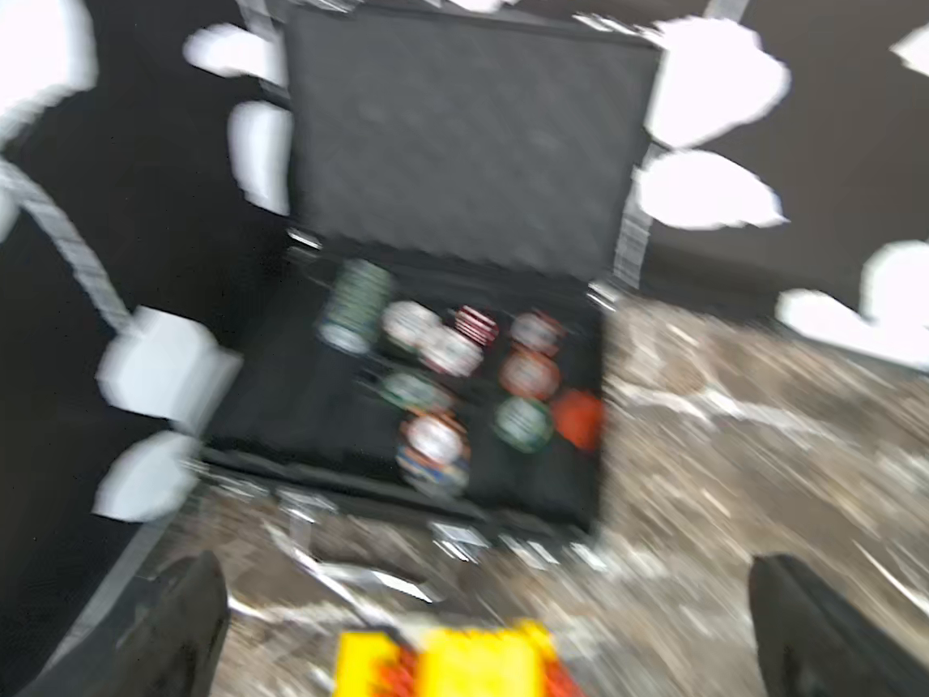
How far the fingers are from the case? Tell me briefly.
Around 38 centimetres to the case.
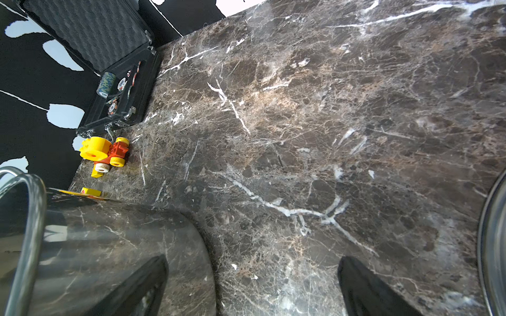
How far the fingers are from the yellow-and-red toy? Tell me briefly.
Around 44 centimetres to the yellow-and-red toy.
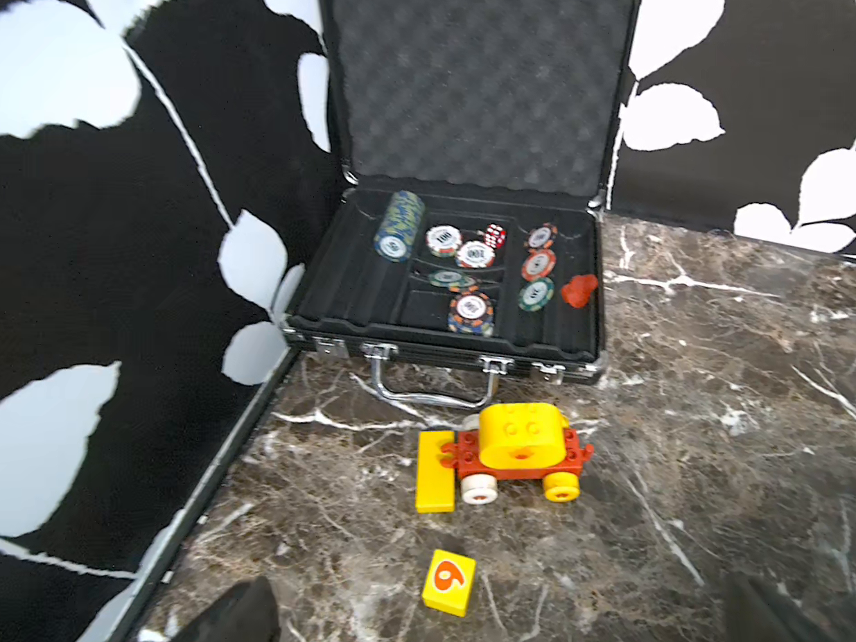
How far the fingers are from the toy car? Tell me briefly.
Around 23 centimetres to the toy car.
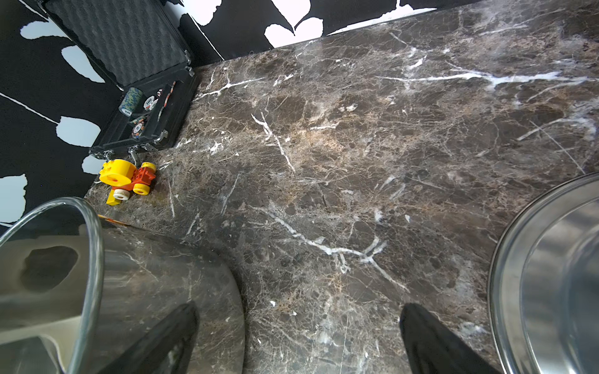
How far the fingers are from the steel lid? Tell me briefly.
Around 22 centimetres to the steel lid.
